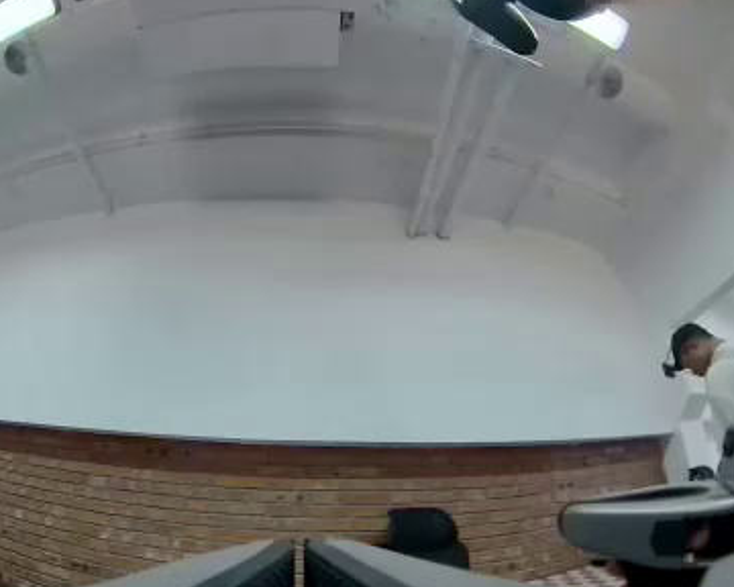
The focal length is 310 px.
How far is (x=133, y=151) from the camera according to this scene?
1669mm

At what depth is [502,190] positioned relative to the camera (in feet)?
7.39

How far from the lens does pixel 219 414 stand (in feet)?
3.60

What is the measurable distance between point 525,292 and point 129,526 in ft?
8.28

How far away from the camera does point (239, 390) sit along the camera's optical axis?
119.1cm

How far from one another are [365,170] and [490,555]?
88.37 inches

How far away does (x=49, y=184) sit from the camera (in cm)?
159.6

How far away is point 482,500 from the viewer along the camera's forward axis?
120.2cm

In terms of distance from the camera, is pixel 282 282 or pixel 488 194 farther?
pixel 488 194

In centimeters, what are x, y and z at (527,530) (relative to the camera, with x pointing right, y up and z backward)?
(82.9, -103.6, -114.2)

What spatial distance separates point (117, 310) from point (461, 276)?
2.00 m

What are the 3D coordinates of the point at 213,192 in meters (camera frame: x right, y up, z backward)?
(-1.020, 0.753, -2.005)

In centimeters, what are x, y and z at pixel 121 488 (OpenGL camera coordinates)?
(-107.3, -81.7, -88.1)

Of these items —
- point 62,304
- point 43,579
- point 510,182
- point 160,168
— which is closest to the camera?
point 43,579

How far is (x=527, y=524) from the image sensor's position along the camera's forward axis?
1.16 m

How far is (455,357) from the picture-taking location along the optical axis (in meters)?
1.53

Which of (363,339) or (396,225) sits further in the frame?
(396,225)

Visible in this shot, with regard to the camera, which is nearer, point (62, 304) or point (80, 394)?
point (80, 394)

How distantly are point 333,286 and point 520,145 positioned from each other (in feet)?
5.11

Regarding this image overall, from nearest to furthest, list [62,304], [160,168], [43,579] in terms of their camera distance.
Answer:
[43,579] → [62,304] → [160,168]

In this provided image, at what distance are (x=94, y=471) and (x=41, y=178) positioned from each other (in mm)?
2199

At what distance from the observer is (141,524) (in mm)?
807

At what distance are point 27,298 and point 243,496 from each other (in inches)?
75.34
